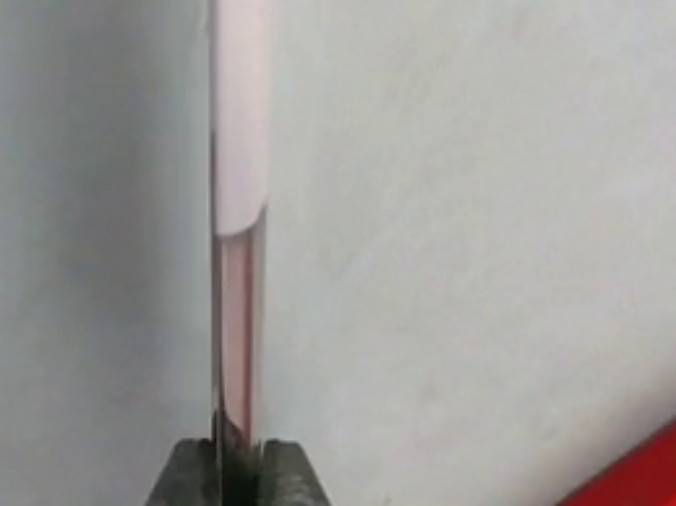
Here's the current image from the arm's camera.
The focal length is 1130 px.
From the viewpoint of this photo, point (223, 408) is 0.152 metres away.
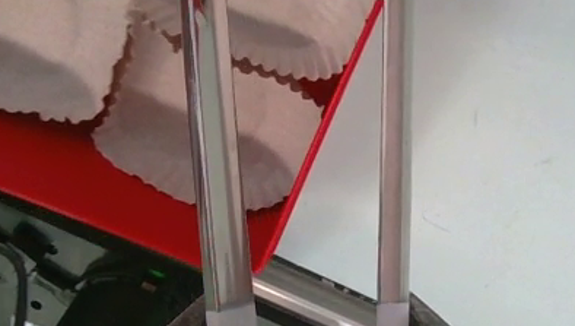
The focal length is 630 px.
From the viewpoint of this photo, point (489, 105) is 0.251 metres away.
